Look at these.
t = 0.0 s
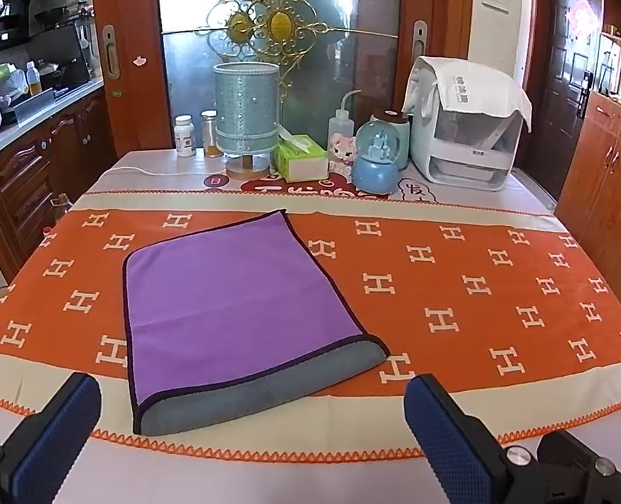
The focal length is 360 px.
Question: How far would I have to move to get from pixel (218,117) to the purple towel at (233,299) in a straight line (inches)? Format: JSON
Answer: {"estimate_in": 16.7}

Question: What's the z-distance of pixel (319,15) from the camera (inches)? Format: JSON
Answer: {"estimate_in": 30.3}

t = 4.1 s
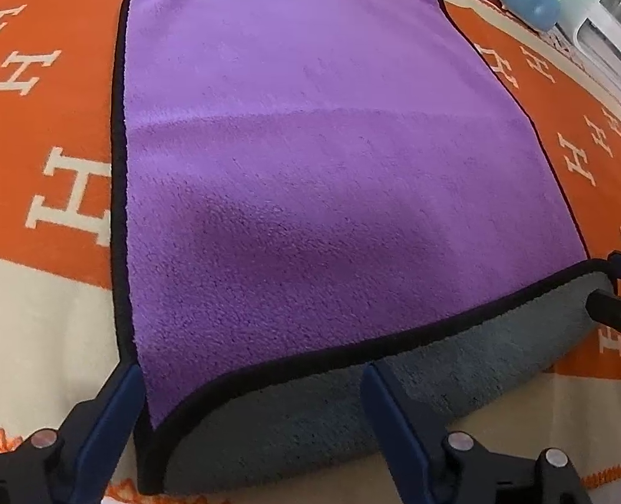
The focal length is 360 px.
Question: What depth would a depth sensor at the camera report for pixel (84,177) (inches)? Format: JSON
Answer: {"estimate_in": 5.5}

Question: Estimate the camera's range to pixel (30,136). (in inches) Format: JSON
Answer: {"estimate_in": 5.5}

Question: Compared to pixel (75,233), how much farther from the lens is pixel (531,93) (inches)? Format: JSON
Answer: {"estimate_in": 5.9}

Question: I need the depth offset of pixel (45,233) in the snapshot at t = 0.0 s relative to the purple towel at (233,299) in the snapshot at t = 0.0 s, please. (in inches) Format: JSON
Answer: {"estimate_in": 36.3}

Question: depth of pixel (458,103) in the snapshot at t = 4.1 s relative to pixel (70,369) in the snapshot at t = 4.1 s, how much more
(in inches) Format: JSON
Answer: {"estimate_in": 4.3}

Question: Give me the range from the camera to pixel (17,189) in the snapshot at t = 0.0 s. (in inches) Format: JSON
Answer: {"estimate_in": 47.2}

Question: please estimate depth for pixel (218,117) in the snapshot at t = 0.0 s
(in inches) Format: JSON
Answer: {"estimate_in": 27.9}

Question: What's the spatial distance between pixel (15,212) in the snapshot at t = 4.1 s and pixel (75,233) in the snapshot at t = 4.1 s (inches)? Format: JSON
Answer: {"estimate_in": 1.5}

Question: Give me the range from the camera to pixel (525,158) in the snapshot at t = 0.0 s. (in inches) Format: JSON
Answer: {"estimate_in": 121.4}

